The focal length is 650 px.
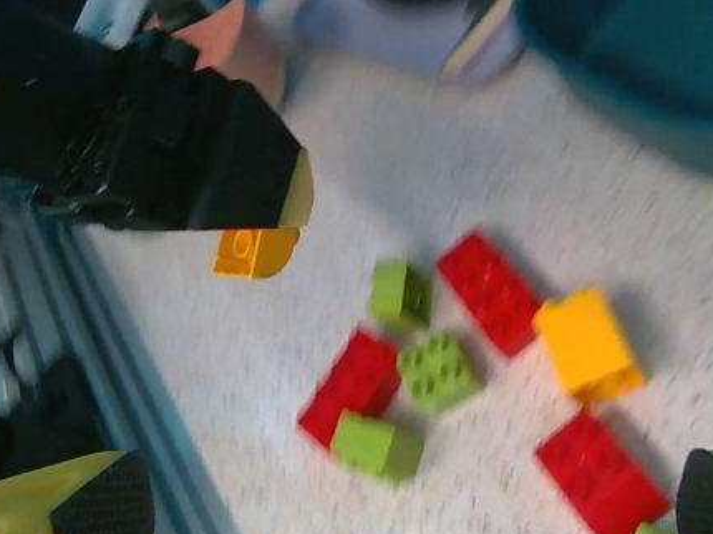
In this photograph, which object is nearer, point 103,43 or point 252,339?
point 103,43

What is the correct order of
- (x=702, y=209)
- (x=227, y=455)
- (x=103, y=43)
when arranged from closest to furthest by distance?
1. (x=103, y=43)
2. (x=702, y=209)
3. (x=227, y=455)

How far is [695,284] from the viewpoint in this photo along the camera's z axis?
0.282 meters

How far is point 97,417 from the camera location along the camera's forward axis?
460mm

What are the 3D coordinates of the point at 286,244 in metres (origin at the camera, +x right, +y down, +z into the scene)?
(-0.030, -0.010, 0.287)

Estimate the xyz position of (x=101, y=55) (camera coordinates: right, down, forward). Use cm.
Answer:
(-8.5, -7.1, 22.1)

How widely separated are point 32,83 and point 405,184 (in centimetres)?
23.6

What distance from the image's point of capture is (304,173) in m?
0.264

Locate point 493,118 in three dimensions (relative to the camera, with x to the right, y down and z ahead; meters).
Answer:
(0.083, -0.090, 0.385)

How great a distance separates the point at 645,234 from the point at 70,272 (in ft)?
1.528

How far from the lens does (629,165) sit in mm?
323

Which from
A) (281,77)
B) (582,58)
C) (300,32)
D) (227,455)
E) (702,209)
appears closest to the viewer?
(702,209)

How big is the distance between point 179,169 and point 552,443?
7.27 inches

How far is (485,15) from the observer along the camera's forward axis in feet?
1.351

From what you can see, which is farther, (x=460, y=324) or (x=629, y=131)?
(x=460, y=324)

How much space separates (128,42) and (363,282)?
20.2cm

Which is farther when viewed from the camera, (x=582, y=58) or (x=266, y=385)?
(x=266, y=385)

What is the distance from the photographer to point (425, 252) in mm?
371

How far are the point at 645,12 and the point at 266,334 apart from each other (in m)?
0.295

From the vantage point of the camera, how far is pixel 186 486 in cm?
40.0

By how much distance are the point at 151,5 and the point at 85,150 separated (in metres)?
0.069

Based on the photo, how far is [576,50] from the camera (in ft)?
1.173

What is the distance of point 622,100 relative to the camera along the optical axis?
0.870ft
